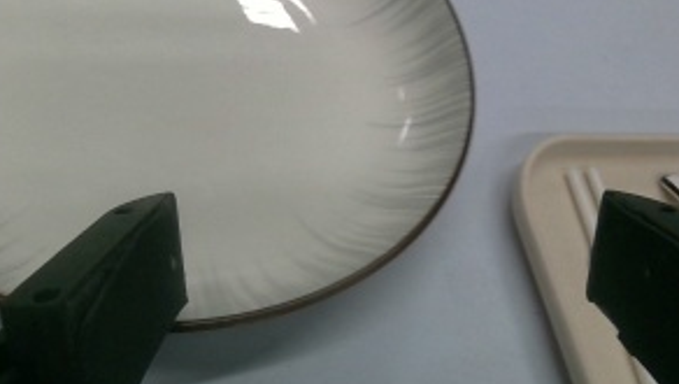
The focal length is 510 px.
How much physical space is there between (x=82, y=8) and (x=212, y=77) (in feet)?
0.150

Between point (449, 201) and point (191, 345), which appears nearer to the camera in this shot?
point (191, 345)

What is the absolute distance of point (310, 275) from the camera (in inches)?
5.02

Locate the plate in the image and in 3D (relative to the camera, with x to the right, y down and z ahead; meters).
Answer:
(133, 82), at (-0.063, -0.034, 0.153)

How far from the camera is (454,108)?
6.27 inches

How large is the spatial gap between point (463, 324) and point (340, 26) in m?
0.114

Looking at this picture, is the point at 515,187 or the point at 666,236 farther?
the point at 515,187

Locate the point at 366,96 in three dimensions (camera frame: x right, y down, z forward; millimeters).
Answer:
(9, -33, 176)

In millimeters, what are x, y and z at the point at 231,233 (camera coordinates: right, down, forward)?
(-31, 12, 143)

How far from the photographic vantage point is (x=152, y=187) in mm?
141

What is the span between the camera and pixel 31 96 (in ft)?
0.459

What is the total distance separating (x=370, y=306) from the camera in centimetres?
15.0

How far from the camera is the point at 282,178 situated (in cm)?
15.5

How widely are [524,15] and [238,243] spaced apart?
18.5 centimetres

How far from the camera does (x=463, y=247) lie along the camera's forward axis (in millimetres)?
172

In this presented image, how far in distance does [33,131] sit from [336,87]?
0.307 ft

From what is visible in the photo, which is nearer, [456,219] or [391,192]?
[391,192]

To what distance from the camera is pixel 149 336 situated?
81 millimetres
